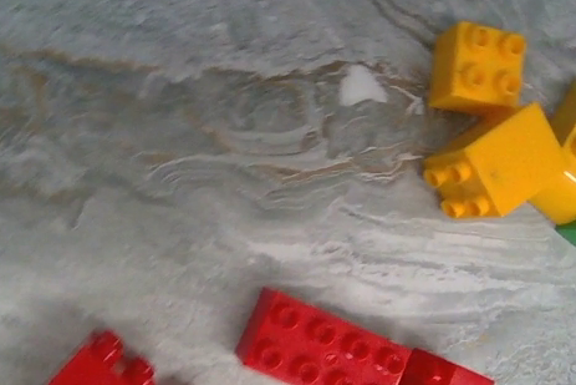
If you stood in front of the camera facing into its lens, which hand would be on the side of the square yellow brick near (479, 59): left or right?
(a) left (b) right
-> a
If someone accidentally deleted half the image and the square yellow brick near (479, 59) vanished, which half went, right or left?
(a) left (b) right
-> b
